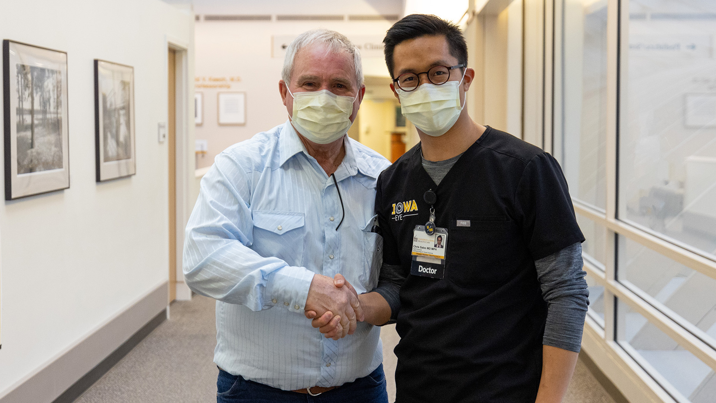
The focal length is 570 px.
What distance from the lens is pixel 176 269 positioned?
5.95 meters

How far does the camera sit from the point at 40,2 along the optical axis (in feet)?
10.2

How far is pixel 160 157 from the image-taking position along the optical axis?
512 cm

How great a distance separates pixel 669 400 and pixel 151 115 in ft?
14.1

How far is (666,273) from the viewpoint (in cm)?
308

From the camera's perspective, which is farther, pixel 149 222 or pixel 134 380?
pixel 149 222

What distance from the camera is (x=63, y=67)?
10.9ft

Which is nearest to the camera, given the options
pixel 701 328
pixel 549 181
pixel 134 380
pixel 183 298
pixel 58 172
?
pixel 549 181

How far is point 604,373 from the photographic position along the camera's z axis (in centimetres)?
353

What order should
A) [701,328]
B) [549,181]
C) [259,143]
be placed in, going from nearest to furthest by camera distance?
[549,181] → [259,143] → [701,328]

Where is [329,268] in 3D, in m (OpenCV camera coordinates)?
(-0.08, 0.19, 1.59)

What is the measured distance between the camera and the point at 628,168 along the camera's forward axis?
348cm

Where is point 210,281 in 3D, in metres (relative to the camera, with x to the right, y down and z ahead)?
(-0.37, 0.20, 1.42)

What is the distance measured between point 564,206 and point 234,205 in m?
0.82

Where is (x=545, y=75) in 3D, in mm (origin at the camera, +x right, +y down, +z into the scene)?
(1605, -1078, 4871)

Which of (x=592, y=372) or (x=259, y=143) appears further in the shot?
(x=592, y=372)

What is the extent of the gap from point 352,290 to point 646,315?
2.18 m

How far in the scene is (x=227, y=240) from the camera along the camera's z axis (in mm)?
1423

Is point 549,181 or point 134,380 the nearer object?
point 549,181

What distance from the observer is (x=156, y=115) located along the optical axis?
5.02 m

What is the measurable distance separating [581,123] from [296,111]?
3408 mm

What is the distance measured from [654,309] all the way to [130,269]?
363cm

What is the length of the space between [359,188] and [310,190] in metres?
0.16
